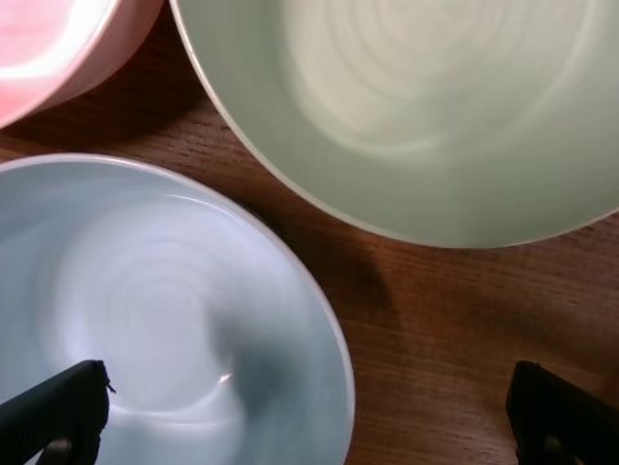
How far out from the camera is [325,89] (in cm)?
12.5

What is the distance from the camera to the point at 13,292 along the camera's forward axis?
0.434ft

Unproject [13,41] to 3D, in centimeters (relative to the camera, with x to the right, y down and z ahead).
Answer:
(-8.9, -5.7, 12.5)

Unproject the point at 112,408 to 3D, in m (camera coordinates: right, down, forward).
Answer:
(-0.074, 0.066, 0.157)

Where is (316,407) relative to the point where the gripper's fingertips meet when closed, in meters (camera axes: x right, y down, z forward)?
(0.003, 0.018, 0.029)

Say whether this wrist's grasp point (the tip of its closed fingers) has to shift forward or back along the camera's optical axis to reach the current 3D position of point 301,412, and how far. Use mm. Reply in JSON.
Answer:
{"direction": "forward", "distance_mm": 38}

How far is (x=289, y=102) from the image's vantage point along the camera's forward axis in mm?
124

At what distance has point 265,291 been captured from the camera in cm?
14.2

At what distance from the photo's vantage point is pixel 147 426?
15.6cm

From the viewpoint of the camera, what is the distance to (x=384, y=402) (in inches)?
6.04

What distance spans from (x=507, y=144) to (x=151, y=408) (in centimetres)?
15.4

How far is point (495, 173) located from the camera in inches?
4.54

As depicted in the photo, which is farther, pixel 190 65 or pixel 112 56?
pixel 190 65

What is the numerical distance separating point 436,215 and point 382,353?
68 millimetres

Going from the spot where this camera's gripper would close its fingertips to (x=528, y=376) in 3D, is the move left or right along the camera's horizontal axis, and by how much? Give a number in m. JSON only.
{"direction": "right", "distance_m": 0.047}

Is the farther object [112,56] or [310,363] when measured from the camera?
[310,363]

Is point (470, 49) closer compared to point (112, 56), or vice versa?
point (112, 56)

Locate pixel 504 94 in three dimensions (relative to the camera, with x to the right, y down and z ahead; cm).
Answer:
(5.8, -4.1, 12.4)

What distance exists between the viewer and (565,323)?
0.468 ft

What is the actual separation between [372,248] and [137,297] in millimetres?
83

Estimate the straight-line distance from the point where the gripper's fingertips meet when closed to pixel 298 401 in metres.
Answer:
0.047

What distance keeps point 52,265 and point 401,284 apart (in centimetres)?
11.7

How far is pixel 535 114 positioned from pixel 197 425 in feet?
0.511

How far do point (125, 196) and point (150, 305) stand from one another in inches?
1.54

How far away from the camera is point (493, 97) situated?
0.124 meters
